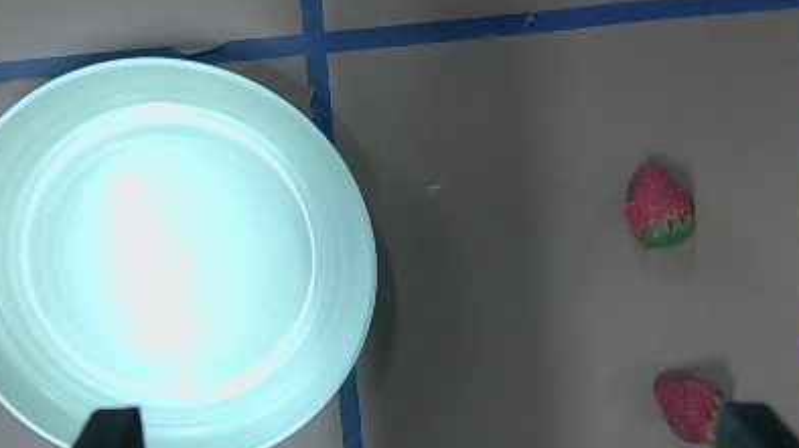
Would the NumPy slice img[:, img.shape[1] // 2:] include the plate at pixel (161, 236)?
Answer:
no
Pulling the plate at pixel (161, 236) toward the side edge of the photo it's farthest from: left or right?
Answer:
right
